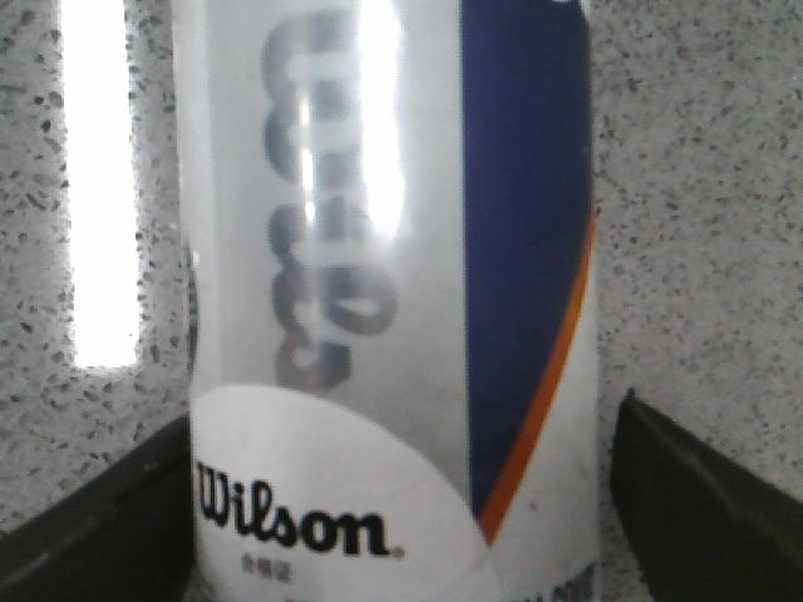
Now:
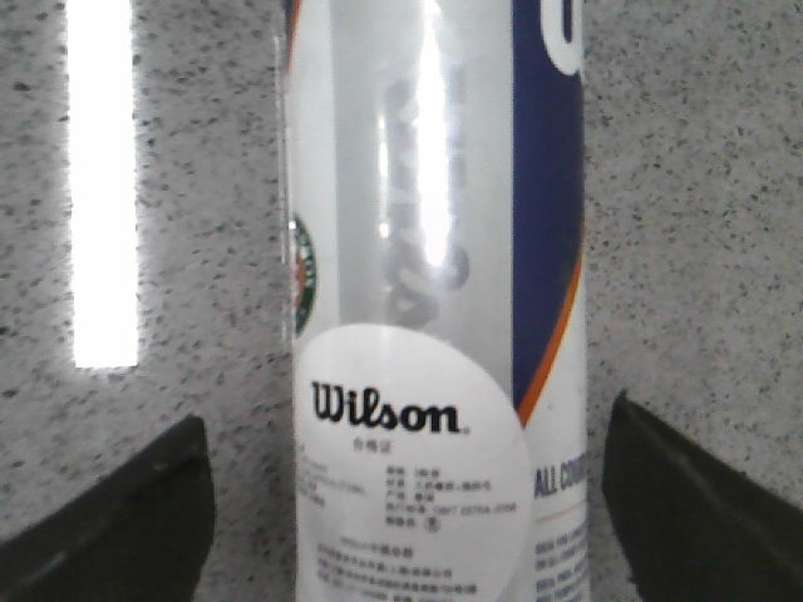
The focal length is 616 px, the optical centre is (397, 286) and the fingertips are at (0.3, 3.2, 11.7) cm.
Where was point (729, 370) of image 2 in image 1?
[786, 393]
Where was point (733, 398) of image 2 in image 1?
[790, 427]
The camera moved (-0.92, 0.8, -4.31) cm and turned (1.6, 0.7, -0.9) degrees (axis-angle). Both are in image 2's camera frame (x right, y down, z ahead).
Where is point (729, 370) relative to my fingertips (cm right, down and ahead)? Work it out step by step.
Match in image 1: (786, 393)
Lens distortion: small
Corrected for the turn = (786, 393) rotated by (-1.6, -0.7, 0.9) degrees = (776, 416)
Parallax in x = 776 − 729 = 47 px
Pixels from centre = 776 − 397 = 379 px
Depth = (focal length × move right − pixels from centre × move ahead) / parallax = (616 × (-0.92) − 379 × (-4.31)) / 47 = (-566.72 − (-1633.49)) / 47 = 1066.77 / 47 = 22.7 cm
Right of the camera ≈ 12.1 cm
Down from the camera ≈ 3.0 cm
Offset = (right, down, depth) − fingertips = (12.1, 3.0, 22.7) − (0.3, 3.2, 11.7) = (11.8, -0.2, 11.0) cm
Between the fingers? no
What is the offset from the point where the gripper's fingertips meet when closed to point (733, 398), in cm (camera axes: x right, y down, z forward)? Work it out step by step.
Match in image 1: (790, 427)
Lens distortion: small
Corrected for the turn = (790, 427) rotated by (-1.6, -0.7, 0.9) degrees = (780, 450)
Parallax in y = 450 − 398 = 52 px
Pixels from centre = 450 − 286 = 164 px
Depth = (focal length × move down − pixels from centre × move ahead) / parallax = (616 × 0.8 − 164 × (-4.31)) / 52 = (492.8 − (-706.84)) / 52 = 1199.64 / 52 = 23.1 cm
Right of the camera ≈ 12.4 cm
Down from the camera ≈ 4.1 cm
Offset = (right, down, depth) − fingertips = (12.4, 4.1, 23.1) − (0.3, 3.2, 11.7) = (12.1, 0.9, 11.4) cm
Between the fingers? no
